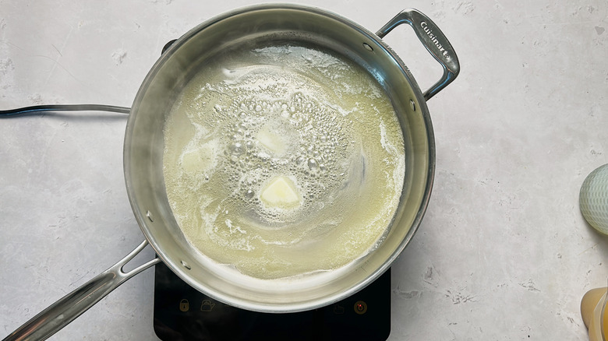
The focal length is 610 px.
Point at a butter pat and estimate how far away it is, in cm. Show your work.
Position in the image: (281, 194)
Opposite edges: (262, 191), (299, 196)
Apparent size = √((299 − 262)² + (196 − 191)²) = 37 px
True size ≈ 3.6 cm
Depth = focal length × true size ÷ apparent size = 610 × 3.6 ÷ 37 = 59.4 cm
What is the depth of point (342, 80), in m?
0.615
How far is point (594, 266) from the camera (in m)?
0.676
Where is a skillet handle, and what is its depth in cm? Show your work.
Position in the image: (430, 44)
Opposite edges: (402, 11), (454, 79)
Apparent size = √((454 − 402)² + (79 − 11)²) = 86 px
True size ≈ 8.0 cm
Depth = focal length × true size ÷ apparent size = 610 × 8.0 ÷ 86 = 56.7 cm
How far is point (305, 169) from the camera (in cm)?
59.3
